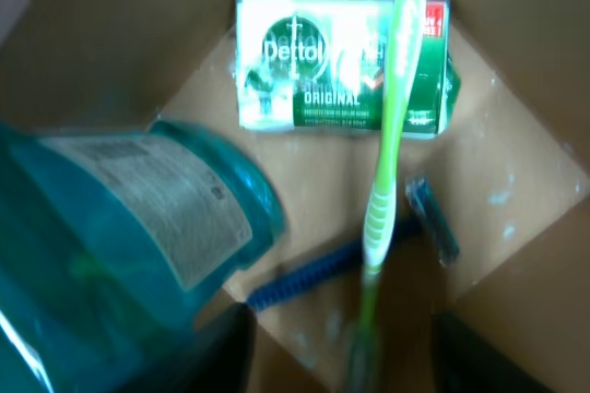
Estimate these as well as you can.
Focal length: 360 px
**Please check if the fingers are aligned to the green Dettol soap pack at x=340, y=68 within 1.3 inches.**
No

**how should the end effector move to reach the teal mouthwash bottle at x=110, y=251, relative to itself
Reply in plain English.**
2.0 inches left, 1.0 inches up and 0.2 inches back, gripper frame.

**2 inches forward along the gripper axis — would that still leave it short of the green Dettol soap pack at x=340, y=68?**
Yes

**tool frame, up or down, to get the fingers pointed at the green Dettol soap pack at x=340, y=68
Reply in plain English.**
In the end effector's frame, the vertical direction toward the green Dettol soap pack at x=340, y=68 is up.

